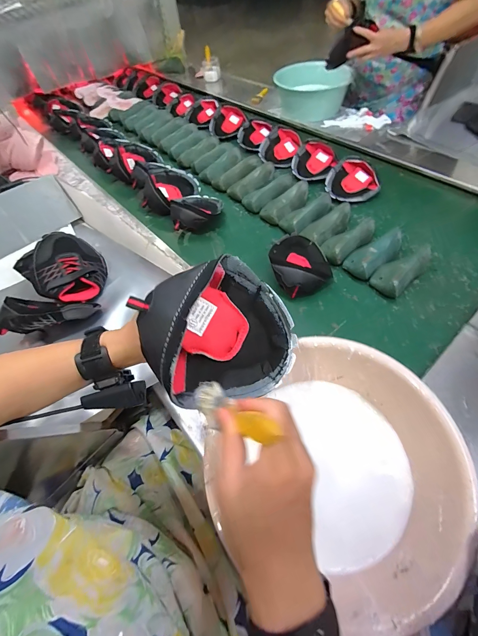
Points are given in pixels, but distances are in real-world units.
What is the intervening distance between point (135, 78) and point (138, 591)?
2.185m

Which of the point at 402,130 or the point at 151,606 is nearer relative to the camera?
the point at 151,606

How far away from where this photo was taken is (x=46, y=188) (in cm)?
79.9

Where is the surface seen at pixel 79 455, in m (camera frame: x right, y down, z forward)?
(-0.256, 0.221, 0.471)

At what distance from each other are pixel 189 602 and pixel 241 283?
346mm

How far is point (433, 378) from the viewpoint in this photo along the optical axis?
51.2 cm

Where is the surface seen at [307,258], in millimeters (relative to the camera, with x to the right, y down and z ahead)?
(177, -156, 728)

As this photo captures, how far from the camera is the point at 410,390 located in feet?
1.270

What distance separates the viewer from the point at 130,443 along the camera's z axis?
501 millimetres

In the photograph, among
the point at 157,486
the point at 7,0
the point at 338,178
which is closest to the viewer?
the point at 157,486

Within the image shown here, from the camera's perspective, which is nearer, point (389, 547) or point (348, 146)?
point (389, 547)

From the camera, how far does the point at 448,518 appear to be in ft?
1.042

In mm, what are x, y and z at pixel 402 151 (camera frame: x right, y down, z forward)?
(624, -639, 1053)

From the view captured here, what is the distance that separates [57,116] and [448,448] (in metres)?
1.820

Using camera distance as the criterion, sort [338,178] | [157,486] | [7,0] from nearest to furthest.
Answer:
[157,486]
[338,178]
[7,0]

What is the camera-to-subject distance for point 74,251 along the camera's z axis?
662 millimetres

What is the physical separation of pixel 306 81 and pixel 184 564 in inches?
65.89

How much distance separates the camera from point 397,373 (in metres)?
0.397

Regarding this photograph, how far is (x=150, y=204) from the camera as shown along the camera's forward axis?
88.4cm

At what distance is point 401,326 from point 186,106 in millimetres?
1392

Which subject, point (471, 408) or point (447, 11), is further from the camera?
point (447, 11)

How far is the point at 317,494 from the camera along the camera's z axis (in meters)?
0.426

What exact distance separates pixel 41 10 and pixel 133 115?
61.7 cm
